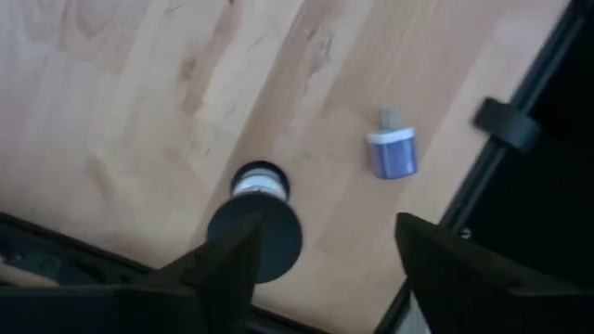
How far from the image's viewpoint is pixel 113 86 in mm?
210

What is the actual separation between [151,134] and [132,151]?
0.064 feet

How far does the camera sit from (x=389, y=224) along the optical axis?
9.80 inches

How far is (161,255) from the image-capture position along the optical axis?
0.238 metres

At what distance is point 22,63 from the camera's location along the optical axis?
0.202 m

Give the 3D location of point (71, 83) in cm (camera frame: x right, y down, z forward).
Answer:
(-15.9, -6.0, 20.7)

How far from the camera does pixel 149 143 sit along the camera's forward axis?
0.220 meters

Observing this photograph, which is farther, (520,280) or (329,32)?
(329,32)

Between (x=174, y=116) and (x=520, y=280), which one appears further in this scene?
(x=174, y=116)

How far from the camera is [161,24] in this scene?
204 millimetres

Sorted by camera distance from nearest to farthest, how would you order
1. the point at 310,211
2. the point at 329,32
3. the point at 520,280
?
1. the point at 520,280
2. the point at 329,32
3. the point at 310,211

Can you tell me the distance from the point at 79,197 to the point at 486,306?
0.855ft

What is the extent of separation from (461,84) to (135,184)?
0.853 feet

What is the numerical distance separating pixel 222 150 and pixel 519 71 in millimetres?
237

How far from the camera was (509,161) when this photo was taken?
0.808 feet

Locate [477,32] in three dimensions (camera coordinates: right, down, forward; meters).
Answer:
(0.133, -0.103, 0.222)

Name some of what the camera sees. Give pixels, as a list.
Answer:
- small black-ended hourglass (260, 215)

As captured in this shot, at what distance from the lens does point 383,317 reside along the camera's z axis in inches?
10.55
